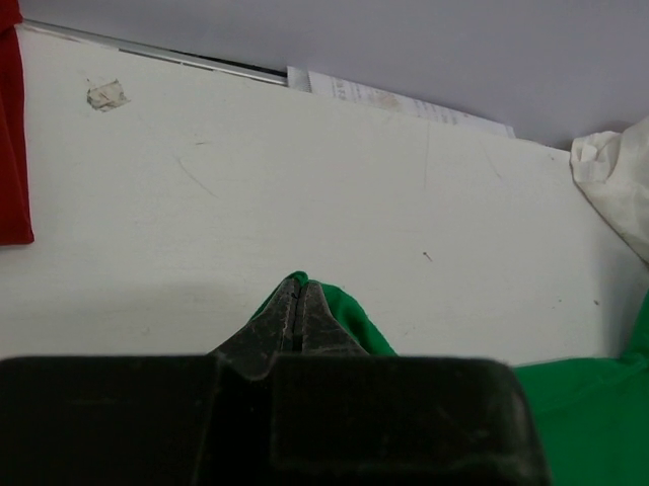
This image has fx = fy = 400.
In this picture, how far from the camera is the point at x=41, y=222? Approx. 21.7 centimeters
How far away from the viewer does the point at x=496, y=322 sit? Approx. 32.3 centimeters
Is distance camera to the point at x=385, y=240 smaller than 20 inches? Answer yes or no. Yes
